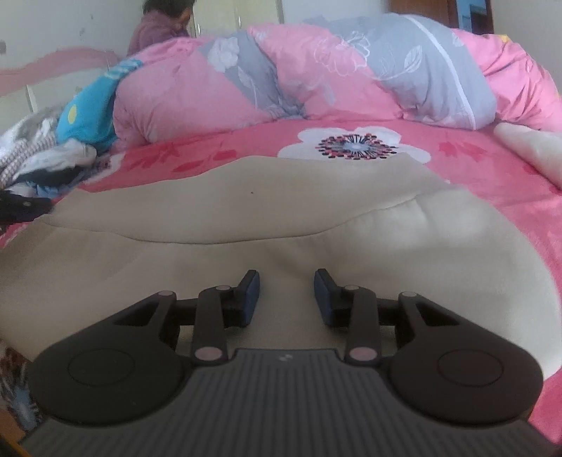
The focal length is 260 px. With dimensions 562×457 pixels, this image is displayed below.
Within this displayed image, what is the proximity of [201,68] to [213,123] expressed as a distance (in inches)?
5.78

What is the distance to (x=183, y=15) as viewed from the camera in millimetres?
856

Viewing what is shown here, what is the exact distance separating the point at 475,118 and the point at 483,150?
0.367ft

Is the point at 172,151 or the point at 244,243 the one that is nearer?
the point at 244,243

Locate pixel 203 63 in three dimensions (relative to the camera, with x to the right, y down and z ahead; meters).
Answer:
(-0.198, -0.370, 0.527)

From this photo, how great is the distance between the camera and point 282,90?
55.4 centimetres

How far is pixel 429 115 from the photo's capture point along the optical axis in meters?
0.49

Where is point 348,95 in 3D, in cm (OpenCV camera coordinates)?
(13.1, -25.8, 49.6)

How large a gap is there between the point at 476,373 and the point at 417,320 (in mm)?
28

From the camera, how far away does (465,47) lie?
1.206ft

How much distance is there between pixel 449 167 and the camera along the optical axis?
0.33 metres

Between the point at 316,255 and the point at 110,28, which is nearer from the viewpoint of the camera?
the point at 316,255

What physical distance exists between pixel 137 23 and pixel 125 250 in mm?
2294

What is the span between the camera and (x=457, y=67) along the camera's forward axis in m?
0.38

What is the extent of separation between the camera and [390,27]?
0.40 meters

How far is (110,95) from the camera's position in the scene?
20.43 inches

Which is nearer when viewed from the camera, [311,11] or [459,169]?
[459,169]

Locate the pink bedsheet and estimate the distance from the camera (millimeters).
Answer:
(474, 169), 320 millimeters
